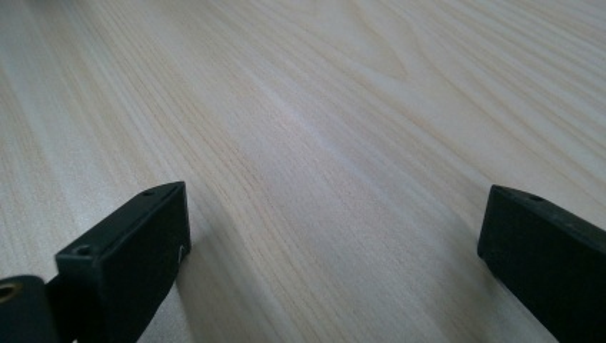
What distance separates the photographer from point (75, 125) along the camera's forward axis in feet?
0.397

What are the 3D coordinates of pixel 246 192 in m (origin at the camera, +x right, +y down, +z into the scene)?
(-0.019, 0.007, 0.107)

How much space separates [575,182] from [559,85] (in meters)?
0.046

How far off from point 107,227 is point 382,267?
7.4 centimetres

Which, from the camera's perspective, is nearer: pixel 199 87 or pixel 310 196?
pixel 310 196

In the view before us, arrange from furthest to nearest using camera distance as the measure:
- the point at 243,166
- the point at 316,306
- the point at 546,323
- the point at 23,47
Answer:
1. the point at 23,47
2. the point at 243,166
3. the point at 316,306
4. the point at 546,323

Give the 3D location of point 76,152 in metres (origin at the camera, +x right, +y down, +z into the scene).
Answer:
(-0.085, -0.007, 0.115)

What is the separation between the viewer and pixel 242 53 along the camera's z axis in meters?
0.138

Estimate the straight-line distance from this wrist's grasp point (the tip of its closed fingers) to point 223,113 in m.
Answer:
0.051

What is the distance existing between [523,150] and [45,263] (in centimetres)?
16.8

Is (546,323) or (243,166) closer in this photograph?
(546,323)

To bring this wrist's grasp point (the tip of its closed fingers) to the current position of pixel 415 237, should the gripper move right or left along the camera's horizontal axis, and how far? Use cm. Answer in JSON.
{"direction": "right", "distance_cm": 2.7}

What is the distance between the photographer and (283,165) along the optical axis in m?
0.112

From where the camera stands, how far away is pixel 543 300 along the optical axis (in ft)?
0.213

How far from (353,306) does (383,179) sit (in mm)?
43

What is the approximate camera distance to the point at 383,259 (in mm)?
96

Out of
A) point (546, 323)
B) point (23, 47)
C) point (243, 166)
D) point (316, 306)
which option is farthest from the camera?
point (23, 47)

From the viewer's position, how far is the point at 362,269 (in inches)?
3.75

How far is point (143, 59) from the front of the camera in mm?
137

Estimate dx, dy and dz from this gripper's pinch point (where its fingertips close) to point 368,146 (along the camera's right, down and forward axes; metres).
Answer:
(0.015, -0.016, 0.003)

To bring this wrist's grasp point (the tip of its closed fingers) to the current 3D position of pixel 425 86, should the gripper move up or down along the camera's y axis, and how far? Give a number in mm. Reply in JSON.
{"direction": "up", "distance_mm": 42}

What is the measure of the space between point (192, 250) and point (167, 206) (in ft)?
0.100

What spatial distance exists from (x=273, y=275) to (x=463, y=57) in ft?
0.398

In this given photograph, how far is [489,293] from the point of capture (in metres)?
0.092

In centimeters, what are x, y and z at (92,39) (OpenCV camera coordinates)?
(-9.8, -6.1, 14.3)

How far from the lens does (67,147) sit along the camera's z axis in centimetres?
11.6

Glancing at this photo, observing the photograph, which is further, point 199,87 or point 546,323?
point 199,87
